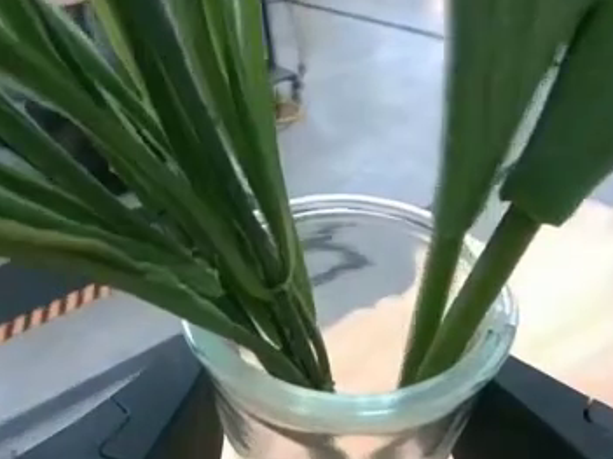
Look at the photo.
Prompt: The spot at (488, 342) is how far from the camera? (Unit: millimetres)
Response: 82

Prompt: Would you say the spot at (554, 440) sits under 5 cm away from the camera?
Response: No.

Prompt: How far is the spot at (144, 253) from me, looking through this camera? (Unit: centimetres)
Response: 7.2

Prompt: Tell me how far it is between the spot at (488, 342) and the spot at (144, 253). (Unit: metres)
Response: 0.050

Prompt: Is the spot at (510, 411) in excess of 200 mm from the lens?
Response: No.

